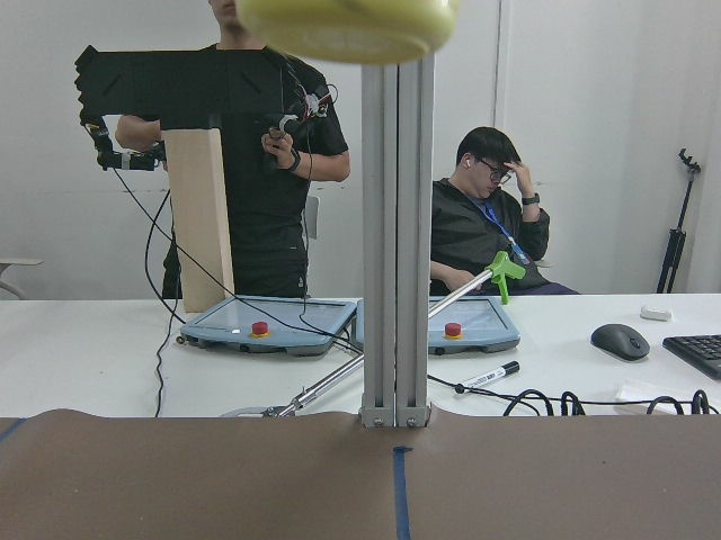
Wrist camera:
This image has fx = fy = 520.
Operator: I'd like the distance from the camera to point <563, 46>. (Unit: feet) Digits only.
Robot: 7.7
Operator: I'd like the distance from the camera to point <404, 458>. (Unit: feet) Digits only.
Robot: 1.6
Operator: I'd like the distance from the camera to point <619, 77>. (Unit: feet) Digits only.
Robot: 7.8
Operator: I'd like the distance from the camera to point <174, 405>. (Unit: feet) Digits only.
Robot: 2.6
